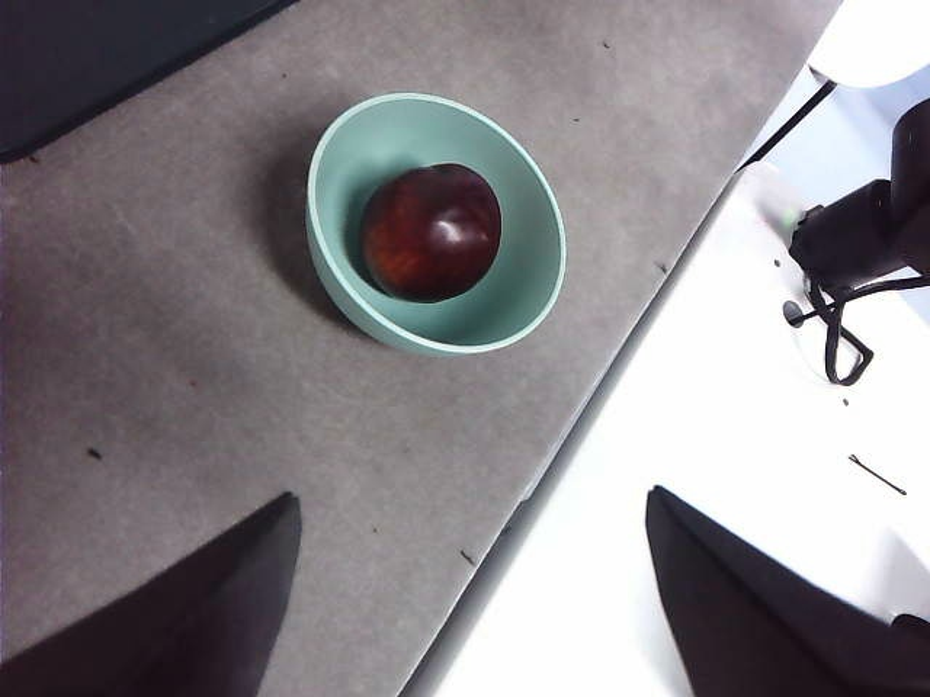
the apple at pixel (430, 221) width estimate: 6 centimeters.
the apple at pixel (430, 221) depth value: 27 centimeters.
